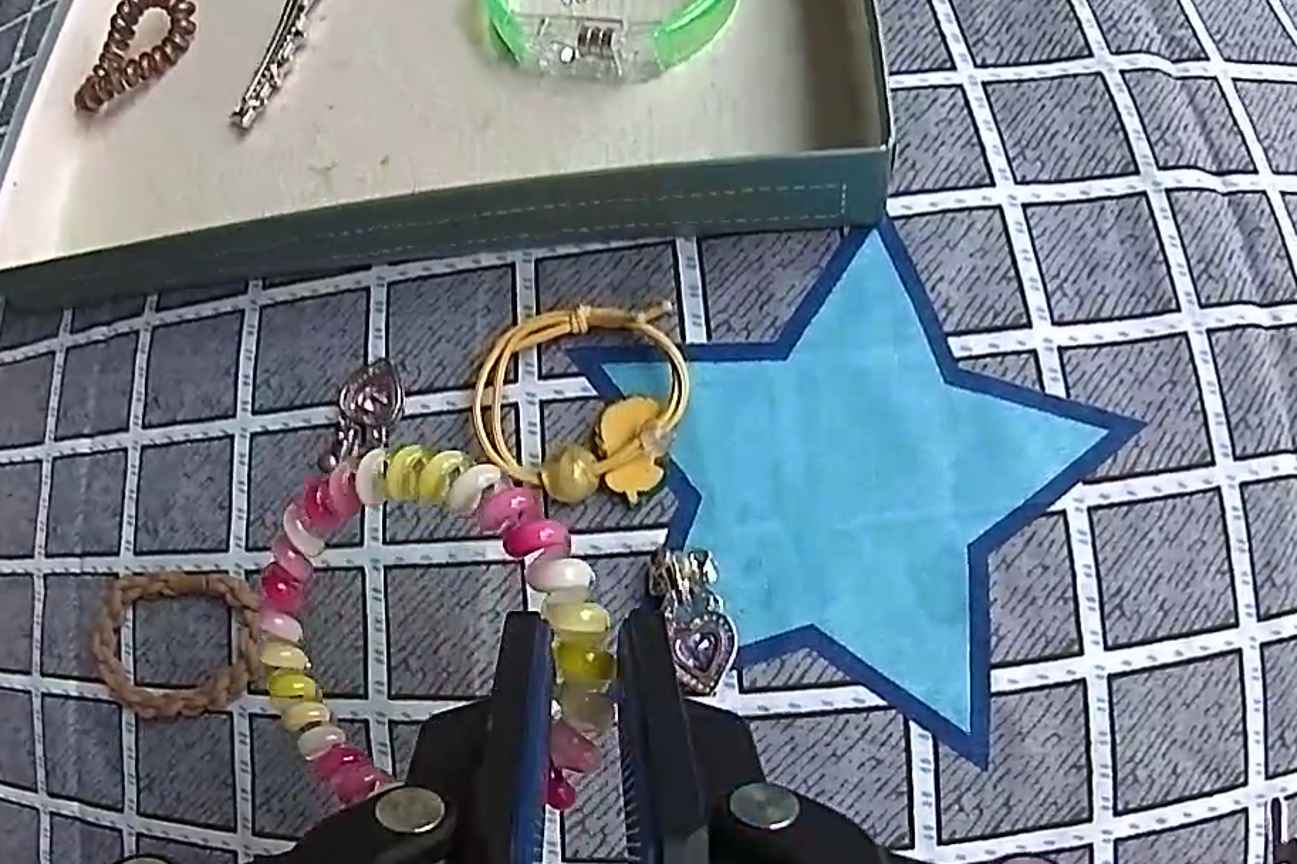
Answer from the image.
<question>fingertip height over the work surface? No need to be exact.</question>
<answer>0.07 m</answer>
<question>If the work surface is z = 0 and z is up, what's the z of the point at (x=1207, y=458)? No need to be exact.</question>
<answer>0.00 m</answer>
